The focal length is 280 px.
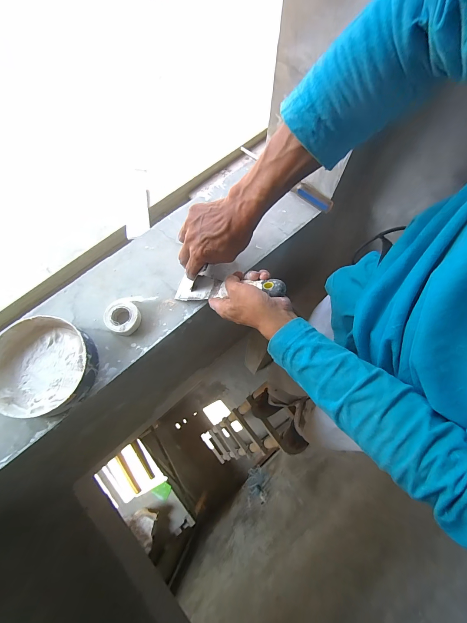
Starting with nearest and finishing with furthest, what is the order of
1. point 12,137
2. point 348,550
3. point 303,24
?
point 303,24, point 348,550, point 12,137

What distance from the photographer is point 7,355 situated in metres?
0.44

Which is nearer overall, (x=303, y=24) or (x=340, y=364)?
(x=340, y=364)

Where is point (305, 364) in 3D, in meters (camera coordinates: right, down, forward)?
(0.084, 0.063, 0.315)

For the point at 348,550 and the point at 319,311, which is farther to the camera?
the point at 348,550

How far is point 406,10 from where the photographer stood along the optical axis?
0.21 metres

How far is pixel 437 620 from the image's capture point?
2.232ft

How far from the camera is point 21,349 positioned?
0.45 m

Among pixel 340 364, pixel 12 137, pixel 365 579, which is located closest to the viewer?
pixel 340 364

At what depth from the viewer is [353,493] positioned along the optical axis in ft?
4.43

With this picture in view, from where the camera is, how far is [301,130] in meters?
0.28

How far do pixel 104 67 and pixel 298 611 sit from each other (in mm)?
2710

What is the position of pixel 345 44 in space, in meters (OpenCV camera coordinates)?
(0.097, -0.226, 0.247)

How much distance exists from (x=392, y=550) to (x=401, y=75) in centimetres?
137.3

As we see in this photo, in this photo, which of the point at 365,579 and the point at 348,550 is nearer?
the point at 365,579

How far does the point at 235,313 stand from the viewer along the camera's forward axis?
366mm

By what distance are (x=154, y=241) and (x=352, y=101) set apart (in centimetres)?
36.7

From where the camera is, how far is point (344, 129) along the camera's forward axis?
278 millimetres

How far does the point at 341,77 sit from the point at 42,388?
1.739ft

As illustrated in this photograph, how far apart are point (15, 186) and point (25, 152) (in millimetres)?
206

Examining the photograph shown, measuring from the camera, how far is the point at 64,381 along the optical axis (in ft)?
1.42

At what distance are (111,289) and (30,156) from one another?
4.858ft

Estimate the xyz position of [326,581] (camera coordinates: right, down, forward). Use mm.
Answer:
(386, 1120, 1075)
